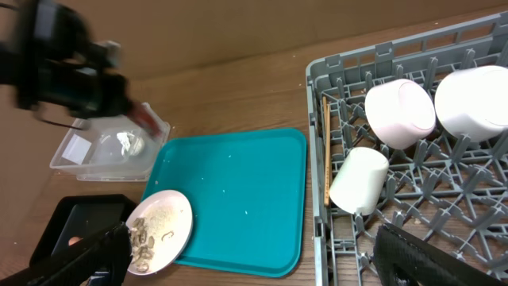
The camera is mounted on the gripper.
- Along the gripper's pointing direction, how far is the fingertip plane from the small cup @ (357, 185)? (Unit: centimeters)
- approx. 24.6 cm
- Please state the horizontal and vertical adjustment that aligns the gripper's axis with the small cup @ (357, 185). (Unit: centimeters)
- right: 15.4 cm; down: 14.3 cm
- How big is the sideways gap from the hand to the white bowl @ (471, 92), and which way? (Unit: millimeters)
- right: 313 mm
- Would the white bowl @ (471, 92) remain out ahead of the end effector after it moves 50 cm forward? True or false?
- false
